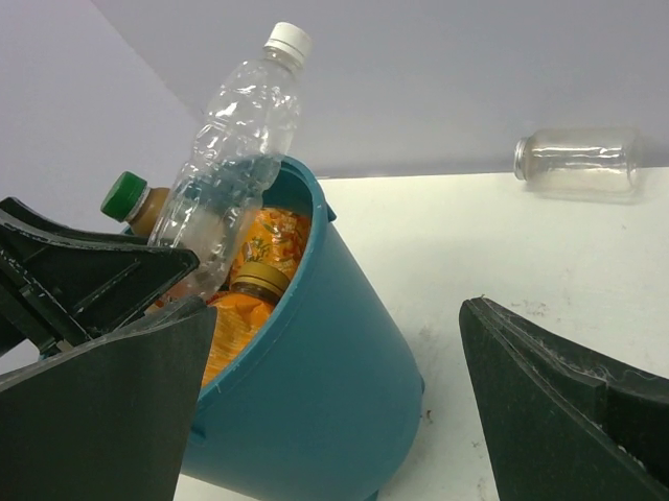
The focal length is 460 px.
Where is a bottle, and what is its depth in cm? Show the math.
Position in the image: (245, 136)
Edges: (195, 139), (276, 174)
Apparent size = √((276 - 195)² + (174 - 139)²) = 88 px
True size ≈ 6.0 cm
Distance = focal length · true size / apparent size = 460 · 6.0 / 88 = 31.4 cm
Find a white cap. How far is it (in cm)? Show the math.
Position in the image: (287, 39)
Edges: (271, 31), (309, 52)
Apparent size = √((309 - 271)² + (52 - 31)²) = 43 px
True size ≈ 3.0 cm
Distance = focal length · true size / apparent size = 460 · 3.0 / 43 = 32.1 cm
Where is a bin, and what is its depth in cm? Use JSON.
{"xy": [306, 423], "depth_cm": 29.1}
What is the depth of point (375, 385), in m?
0.341
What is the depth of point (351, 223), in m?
0.709
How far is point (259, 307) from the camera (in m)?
0.310
